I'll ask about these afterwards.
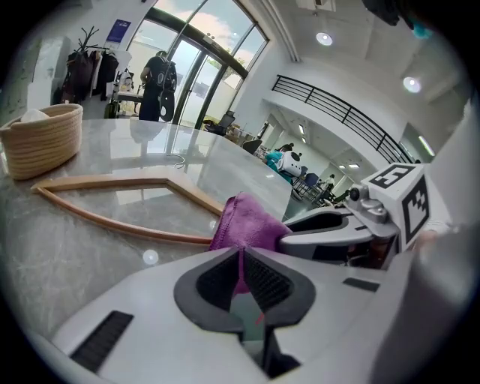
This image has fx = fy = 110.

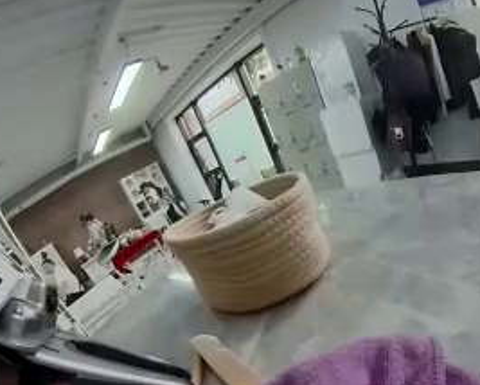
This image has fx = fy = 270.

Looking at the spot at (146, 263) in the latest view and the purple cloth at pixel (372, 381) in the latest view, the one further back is the spot at (146, 263) in the latest view.
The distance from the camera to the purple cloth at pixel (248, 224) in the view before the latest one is 140 millimeters.
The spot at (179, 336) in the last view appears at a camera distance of 281 millimeters.
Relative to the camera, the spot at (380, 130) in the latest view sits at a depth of 2646 millimeters.
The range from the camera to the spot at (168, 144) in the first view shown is 313 millimeters.
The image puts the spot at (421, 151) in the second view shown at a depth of 2064 millimeters.
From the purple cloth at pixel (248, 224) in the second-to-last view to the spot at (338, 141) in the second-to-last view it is 5560 millimeters.
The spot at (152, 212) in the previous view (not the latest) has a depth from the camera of 132 millimeters.
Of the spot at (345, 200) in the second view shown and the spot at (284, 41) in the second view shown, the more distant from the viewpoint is the spot at (284, 41) in the second view shown.
